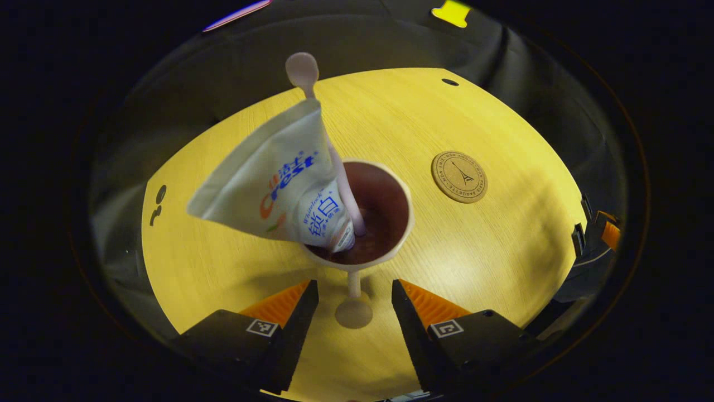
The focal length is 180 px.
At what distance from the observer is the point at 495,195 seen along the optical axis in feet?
0.699

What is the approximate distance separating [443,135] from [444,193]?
12.6 centimetres

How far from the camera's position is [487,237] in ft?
0.632

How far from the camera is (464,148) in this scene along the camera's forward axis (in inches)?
9.73

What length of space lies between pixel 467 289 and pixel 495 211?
131 millimetres

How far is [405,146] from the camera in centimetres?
24.9

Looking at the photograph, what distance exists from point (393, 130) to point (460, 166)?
123mm

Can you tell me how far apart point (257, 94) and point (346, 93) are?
0.191 metres

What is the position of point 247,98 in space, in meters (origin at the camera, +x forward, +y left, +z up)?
(0.254, 0.227, 0.255)

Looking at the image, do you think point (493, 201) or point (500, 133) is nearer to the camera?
point (493, 201)

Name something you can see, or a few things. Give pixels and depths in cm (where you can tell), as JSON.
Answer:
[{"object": "cup", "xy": [368, 223]}, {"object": "coaster", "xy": [459, 176], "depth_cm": 22.5}]

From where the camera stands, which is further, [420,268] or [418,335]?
[420,268]

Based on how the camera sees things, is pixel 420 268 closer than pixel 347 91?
Yes

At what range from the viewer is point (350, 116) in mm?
276

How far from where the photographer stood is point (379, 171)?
12.4 cm

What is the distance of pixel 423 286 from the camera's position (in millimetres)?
178

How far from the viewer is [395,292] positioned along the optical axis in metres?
0.128

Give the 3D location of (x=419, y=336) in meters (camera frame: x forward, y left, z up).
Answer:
(0.066, -0.033, -0.077)
